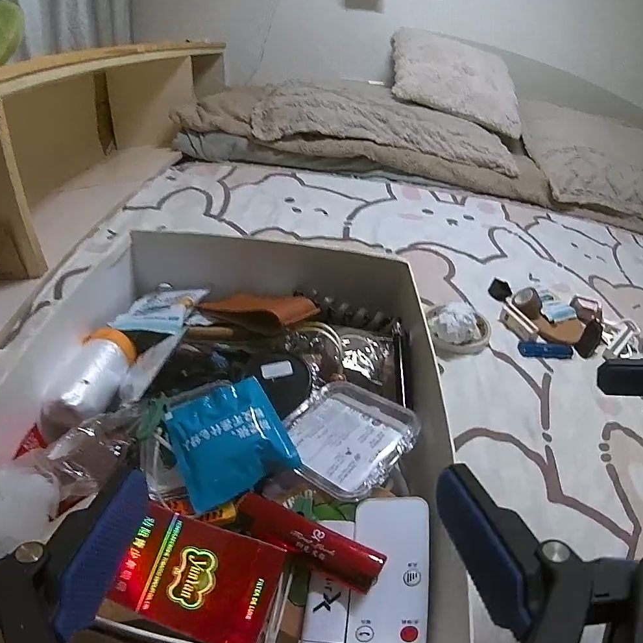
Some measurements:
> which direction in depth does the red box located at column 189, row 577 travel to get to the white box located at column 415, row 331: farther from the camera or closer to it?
farther
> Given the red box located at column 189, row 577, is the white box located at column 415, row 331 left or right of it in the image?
right
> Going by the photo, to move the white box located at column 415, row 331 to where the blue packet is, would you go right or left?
left
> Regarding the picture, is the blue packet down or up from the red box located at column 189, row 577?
up
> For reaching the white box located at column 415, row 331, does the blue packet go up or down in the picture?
up
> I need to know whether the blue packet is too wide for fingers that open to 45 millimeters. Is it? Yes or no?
Yes
